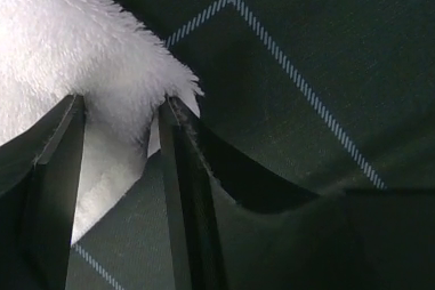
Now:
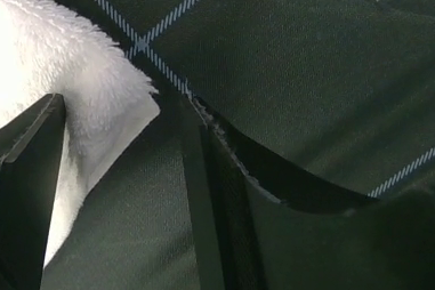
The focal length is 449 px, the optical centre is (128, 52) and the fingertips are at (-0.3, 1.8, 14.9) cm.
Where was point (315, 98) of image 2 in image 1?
[426, 69]
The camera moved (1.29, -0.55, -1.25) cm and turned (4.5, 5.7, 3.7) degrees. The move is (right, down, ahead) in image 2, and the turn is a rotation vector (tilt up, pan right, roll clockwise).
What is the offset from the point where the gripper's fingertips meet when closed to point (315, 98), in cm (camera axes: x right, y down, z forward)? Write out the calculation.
Same point in image 1: (426, 69)
Lens distortion: small
Without the rotation = (426, 69) rotated by (-4.5, -5.7, -3.7) degrees = (368, 86)
Shift in x = 368 - 315 = 53 px
Pixels from centre = 368 - 128 = 240 px
Depth = (focal length · move right - pixels from centre · move ahead) / shift = (449 · 1.29 - 240 · (-1.25)) / 53 = (579.21 - (-300)) / 53 = 879.21 / 53 = 16.6 cm
Right of the camera = (x - centre x) · depth / focal length = (315 - 128) · 16.6 / 449 = 6.9 cm
Down from the camera = (y - centre y) · depth / focal length = (98 - 52) · 16.6 / 449 = 1.7 cm
Offset = (right, down, depth) - fingertips = (6.9, 1.7, 16.6) - (-0.3, 1.8, 14.9) = (7.2, -0.1, 1.7) cm
Between the fingers? no
